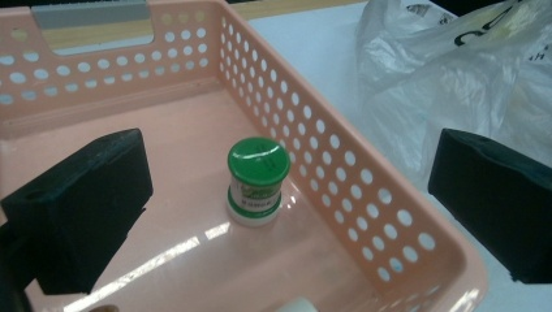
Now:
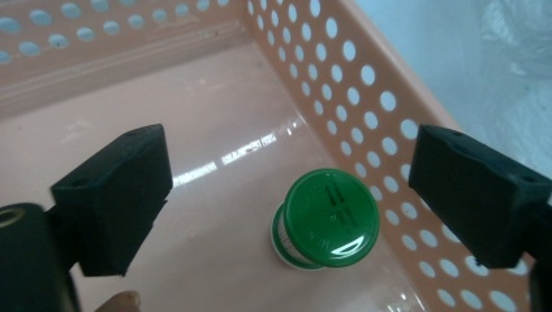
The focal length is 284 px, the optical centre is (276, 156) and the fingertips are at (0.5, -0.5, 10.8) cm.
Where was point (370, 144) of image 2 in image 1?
[293, 134]
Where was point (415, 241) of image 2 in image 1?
[342, 213]
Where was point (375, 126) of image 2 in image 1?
[293, 118]
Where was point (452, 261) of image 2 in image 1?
[362, 216]
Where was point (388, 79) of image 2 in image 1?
[293, 86]
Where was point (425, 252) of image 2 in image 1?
[348, 219]
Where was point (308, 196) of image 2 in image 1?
[244, 150]
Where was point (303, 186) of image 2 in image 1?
[241, 148]
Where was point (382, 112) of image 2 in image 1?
[293, 107]
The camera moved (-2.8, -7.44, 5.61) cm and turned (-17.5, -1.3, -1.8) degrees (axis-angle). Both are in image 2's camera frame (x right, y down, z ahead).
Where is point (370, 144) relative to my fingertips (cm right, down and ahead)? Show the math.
Same point in image 1: (293, 134)
Lens distortion: small
Without the rotation = (293, 134) rotated by (17.5, 1.3, 1.8) degrees = (303, 42)
Shift in y = 42 − 144 = -102 px
Pixels from centre = 42 − 156 = -114 px
Depth = (focal length × move down − pixels from centre × move ahead) ÷ shift = (284 × (-7.44) − (-114) × 5.61) ÷ (-102) = (-2112.96 − (-639.54)) ÷ (-102) = -1473.42 ÷ (-102) = 14.4 cm
Right of the camera = (x − centre x) × depth ÷ focal length = (370 − 276) × 14.4 ÷ 284 = 4.8 cm
Down from the camera = (y − centre y) × depth ÷ focal length = (144 − 156) × 14.4 ÷ 284 = -0.6 cm
From the fingertips = (right, down, depth) − fingertips = (4.8, -0.6, 14.4) − (0.5, -0.5, 10.8) = (4.3, -0.1, 3.6) cm
Would the fingertips close on that exact spot? no
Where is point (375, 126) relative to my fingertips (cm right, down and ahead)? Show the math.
Same point in image 1: (293, 118)
Lens distortion: small
Without the rotation = (293, 118) rotated by (17.5, 1.3, 1.8) degrees = (304, 23)
Shift in y = 23 − 126 = -103 px
Pixels from centre = 23 − 156 = -133 px
Depth = (focal length × move down − pixels from centre × move ahead) ÷ shift = (284 × (-7.44) − (-133) × 5.61) ÷ (-103) = (-2112.96 − (-746.13)) ÷ (-103) = -1366.83 ÷ (-103) = 13.3 cm
Right of the camera = (x − centre x) × depth ÷ focal length = (375 − 276) × 13.3 ÷ 284 = 4.6 cm
Down from the camera = (y − centre y) × depth ÷ focal length = (126 − 156) × 13.3 ÷ 284 = -1.4 cm
From the fingertips = (right, down, depth) − fingertips = (4.6, -1.4, 13.3) − (0.5, -0.5, 10.8) = (4.1, -0.9, 2.5) cm
Would the fingertips close on that exact spot? no
